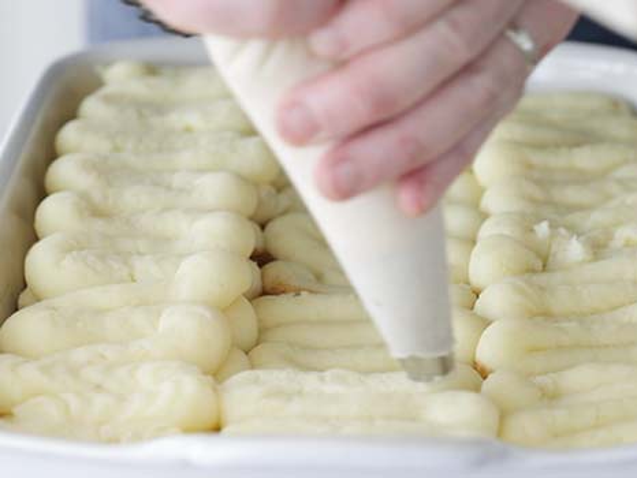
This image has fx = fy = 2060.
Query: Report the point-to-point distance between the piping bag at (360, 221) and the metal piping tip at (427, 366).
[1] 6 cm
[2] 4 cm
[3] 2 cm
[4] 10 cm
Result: [4] 10 cm
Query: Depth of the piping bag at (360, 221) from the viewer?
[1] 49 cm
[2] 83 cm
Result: [2] 83 cm
